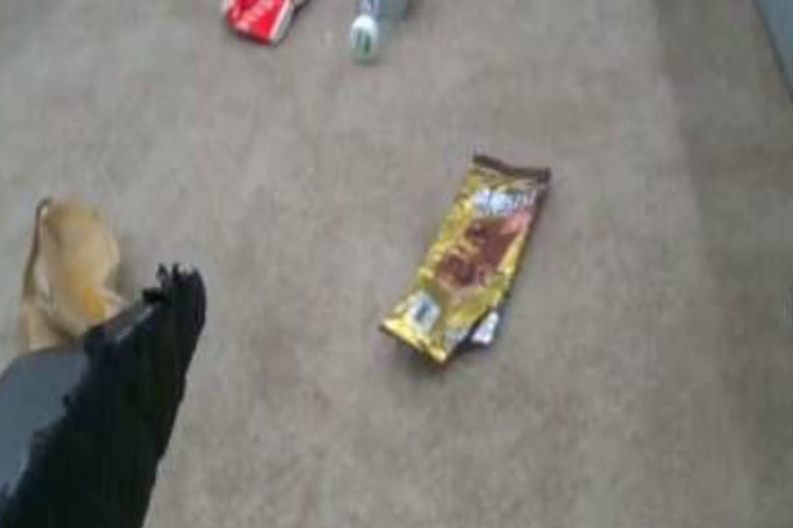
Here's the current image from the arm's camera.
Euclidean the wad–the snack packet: 31.8 cm.
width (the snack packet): 7.4 cm.
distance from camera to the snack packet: 60.4 cm.
